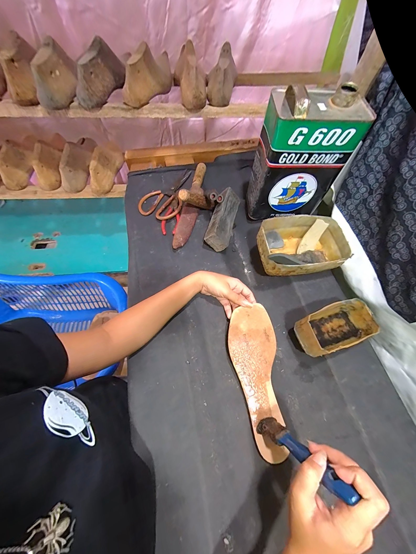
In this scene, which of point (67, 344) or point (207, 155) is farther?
point (207, 155)

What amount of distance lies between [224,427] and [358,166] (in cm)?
68.1

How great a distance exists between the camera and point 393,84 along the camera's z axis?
1.498ft

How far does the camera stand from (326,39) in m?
0.659

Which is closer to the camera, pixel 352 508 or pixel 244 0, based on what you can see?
pixel 352 508

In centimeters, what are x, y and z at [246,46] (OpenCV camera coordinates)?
(13.4, -80.6, 72.4)

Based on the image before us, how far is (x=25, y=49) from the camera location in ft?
1.279

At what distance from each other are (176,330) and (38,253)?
2.350 feet

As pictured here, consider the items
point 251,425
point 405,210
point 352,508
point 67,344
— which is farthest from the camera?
point 405,210

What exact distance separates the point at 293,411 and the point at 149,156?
0.753 m

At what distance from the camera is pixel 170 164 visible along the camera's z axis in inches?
25.12

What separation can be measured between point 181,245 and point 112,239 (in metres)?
0.440

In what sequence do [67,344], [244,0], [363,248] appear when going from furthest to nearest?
1. [244,0]
2. [363,248]
3. [67,344]

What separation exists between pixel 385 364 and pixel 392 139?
592 millimetres

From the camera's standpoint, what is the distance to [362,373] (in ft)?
1.257

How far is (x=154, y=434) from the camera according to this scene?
329 mm

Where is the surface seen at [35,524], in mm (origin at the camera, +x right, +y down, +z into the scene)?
(-124, 178, 149)

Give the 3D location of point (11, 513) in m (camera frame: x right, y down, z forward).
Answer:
(-0.134, 0.162, 0.141)

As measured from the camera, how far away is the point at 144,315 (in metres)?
0.369

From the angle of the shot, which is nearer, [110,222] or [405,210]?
[405,210]

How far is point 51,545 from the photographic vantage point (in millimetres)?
149

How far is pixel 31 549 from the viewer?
14.2cm

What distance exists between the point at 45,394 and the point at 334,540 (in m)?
0.284
